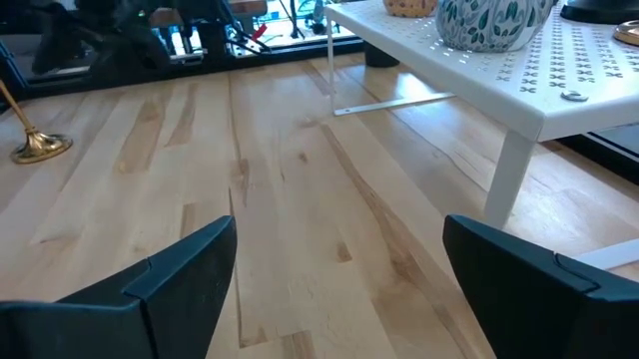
Q: How much up-down offset separates the patterned vase at (482, 25) from the TCP's approach line in the tool frame in inches?
A: 2.9 in up
Q: Distance the end effector must still advance to draw level with the patterned vase at (482, 25) in inches?
A: 4.1 in
Q: How far left or right of the fingertips is the patterned vase at (482, 25) in inches?
A: 3.2 in to the right
